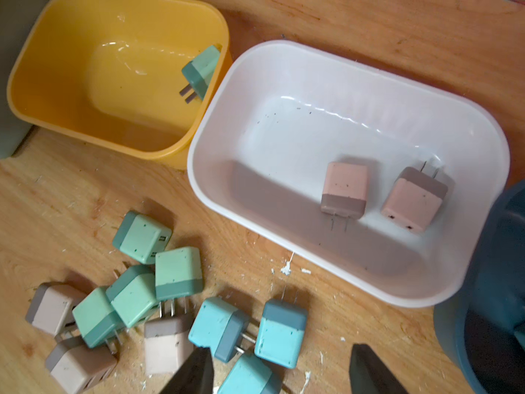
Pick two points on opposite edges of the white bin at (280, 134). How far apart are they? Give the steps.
Physical size ≈ 24.5 cm
Opposite edges: (209, 108), (483, 225)
Size in pixels = sqrt((483 - 209)^2 + (225 - 108)^2) = 298 px
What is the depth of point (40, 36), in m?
0.293
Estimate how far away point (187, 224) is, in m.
0.288
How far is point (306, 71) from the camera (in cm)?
25.0
